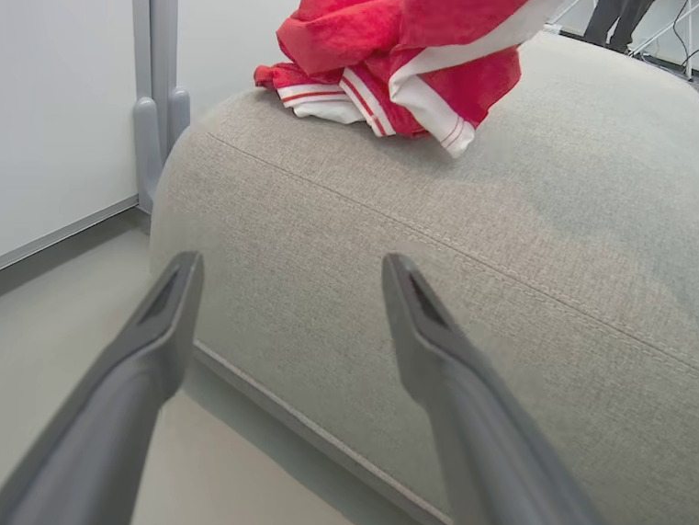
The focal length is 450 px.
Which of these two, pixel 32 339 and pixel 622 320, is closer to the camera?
pixel 622 320

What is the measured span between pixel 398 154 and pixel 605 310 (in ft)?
0.57

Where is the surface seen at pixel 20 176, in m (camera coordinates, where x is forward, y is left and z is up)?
(0.488, 0.403, 0.106)

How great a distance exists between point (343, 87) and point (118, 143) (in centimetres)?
41.7

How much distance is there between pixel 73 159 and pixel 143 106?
128 millimetres

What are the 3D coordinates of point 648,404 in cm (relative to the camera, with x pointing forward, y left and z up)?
(28.6, -17.3, -8.2)

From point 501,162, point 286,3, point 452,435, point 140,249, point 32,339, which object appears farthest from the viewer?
point 286,3

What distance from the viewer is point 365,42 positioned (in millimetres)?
320

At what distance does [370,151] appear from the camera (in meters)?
0.36

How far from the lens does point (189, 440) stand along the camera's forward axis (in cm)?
48.3

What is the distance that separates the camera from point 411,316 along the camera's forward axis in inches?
3.51

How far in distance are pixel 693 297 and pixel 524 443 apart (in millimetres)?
301

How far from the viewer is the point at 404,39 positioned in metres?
0.30

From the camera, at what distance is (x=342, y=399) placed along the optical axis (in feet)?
1.23

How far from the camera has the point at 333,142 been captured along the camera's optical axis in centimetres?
36.0

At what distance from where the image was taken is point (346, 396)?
37.0 centimetres

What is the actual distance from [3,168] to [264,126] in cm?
34.9

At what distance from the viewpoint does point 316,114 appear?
37.2cm

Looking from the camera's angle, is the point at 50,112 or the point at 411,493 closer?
the point at 411,493

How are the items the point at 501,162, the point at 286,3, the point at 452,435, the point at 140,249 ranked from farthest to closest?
the point at 286,3 → the point at 140,249 → the point at 501,162 → the point at 452,435

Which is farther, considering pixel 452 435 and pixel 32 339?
pixel 32 339

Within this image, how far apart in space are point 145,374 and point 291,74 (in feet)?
1.17

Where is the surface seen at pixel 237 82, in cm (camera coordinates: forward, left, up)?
(78.1, 20.2, 33.1)
